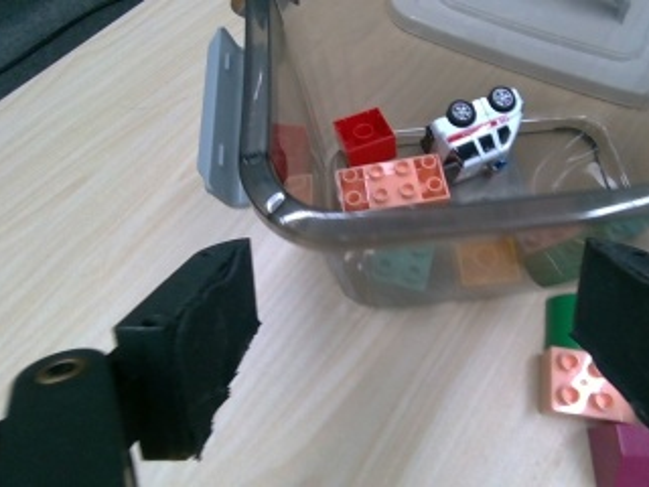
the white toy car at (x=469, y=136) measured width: 5.8 cm.
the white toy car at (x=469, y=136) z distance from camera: 26.0 cm.
